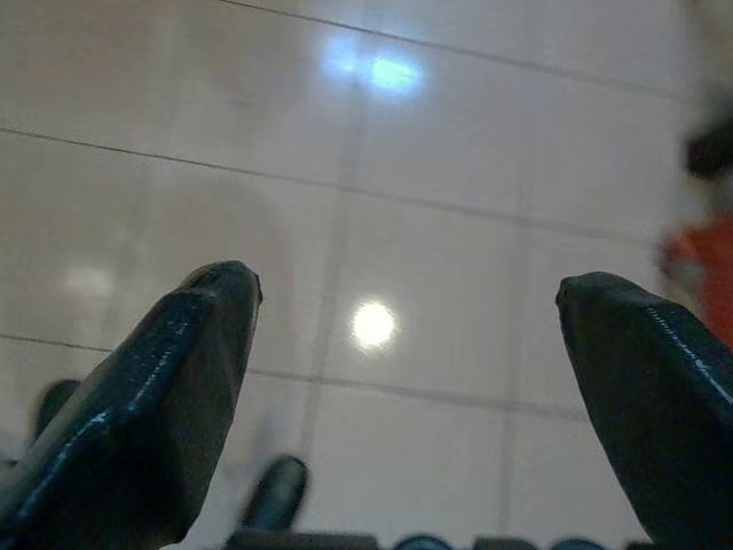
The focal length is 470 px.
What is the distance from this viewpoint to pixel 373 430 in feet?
2.19

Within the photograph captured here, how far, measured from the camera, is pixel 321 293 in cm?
70.1

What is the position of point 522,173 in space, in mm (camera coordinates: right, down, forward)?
(267, -164, 797)

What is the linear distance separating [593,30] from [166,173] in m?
0.79

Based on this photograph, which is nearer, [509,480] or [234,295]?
[234,295]

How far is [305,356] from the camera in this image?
2.228 feet

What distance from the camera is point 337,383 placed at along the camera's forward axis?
0.68 metres

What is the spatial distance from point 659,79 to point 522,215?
1.223 feet

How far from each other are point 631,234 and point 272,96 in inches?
26.08

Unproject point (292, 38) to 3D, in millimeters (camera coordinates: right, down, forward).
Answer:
(-129, -401, 807)

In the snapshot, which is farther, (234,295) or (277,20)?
(277,20)

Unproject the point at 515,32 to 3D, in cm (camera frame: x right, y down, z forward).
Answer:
(26.7, -42.4, 83.3)

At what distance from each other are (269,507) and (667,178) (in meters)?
0.83

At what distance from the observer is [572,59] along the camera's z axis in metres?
0.83

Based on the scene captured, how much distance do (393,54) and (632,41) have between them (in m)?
0.44

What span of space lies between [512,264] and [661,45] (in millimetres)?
510

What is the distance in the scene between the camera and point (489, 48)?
823 mm

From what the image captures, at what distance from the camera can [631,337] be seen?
7.5cm

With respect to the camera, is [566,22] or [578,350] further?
[566,22]

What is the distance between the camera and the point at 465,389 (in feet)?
2.28

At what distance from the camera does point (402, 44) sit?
811mm
